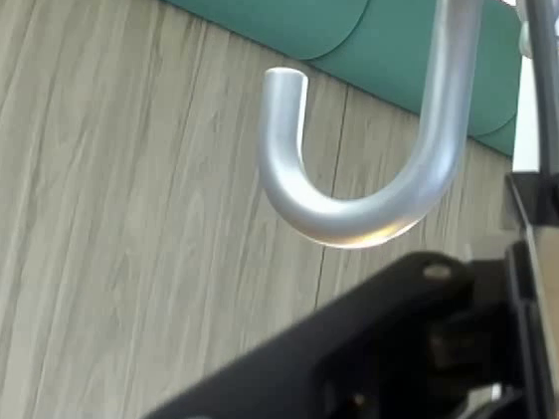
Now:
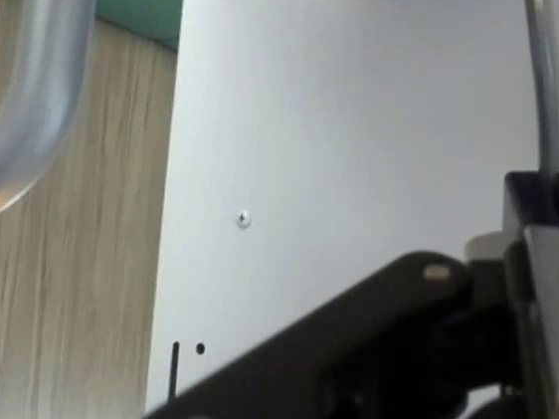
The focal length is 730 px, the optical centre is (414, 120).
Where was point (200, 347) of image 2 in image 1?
hidden
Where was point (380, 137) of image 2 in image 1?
out of view
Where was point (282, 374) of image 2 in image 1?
on the gripper
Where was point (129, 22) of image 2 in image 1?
hidden
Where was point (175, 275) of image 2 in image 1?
hidden
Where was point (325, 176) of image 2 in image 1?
out of view
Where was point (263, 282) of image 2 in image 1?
out of view
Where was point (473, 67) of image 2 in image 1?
out of view
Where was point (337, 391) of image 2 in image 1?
on the gripper
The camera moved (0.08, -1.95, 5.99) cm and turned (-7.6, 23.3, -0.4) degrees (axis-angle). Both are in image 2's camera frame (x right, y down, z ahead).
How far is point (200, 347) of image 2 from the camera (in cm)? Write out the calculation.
Match in image 1: hidden, so can't triangulate
Depth ≈ 32.4 cm
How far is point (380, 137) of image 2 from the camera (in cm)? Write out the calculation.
Match in image 1: out of view, so can't triangulate
Depth ≈ 30.4 cm
